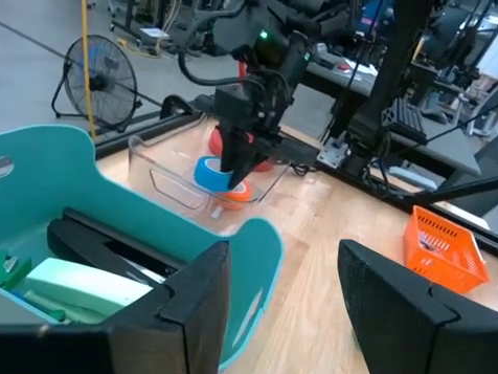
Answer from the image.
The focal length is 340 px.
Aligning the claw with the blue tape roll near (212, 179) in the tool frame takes 6 cm left and 9 cm down.
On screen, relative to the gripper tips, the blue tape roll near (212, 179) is higher.
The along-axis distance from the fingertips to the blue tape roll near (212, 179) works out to 35 cm.
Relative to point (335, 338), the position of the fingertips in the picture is higher.
